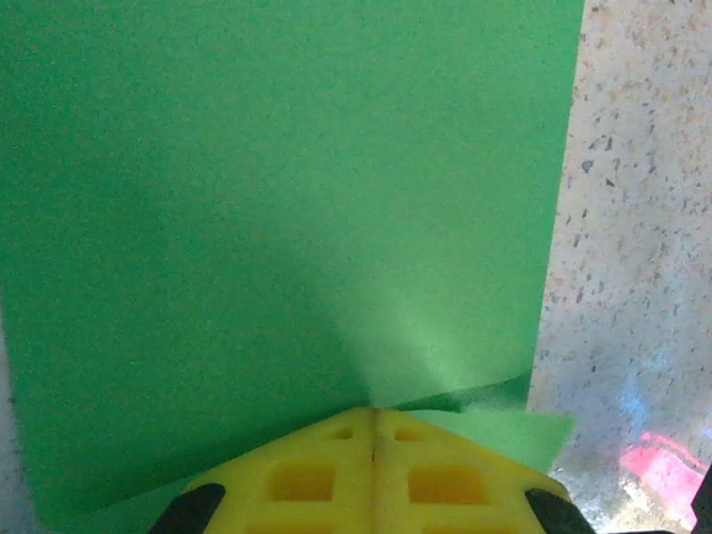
> Would you say the spot at pixel 560,350 sits under 20 cm away from the camera? Reply YES or NO.
YES.
> I need to know which is nearer the camera, the spot at pixel 148,500 or the spot at pixel 547,12.
The spot at pixel 148,500.
> I'd like to know which is nearer the camera: the spot at pixel 187,353 or the spot at pixel 472,366.
The spot at pixel 187,353.
> what depth is the spot at pixel 153,175 at
6.4 cm.
> Quick one: depth of the spot at pixel 1,503?
6.3 cm.
